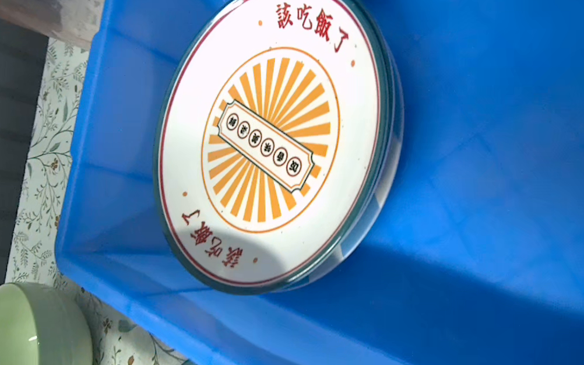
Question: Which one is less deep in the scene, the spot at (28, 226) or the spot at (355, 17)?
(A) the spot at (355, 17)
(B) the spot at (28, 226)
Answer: A

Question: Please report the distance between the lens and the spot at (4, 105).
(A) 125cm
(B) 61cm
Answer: B

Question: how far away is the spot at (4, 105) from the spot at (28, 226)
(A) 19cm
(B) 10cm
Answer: A

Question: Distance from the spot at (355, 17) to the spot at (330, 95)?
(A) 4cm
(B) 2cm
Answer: A

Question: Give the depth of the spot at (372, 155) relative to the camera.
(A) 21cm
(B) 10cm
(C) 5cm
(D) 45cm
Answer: A

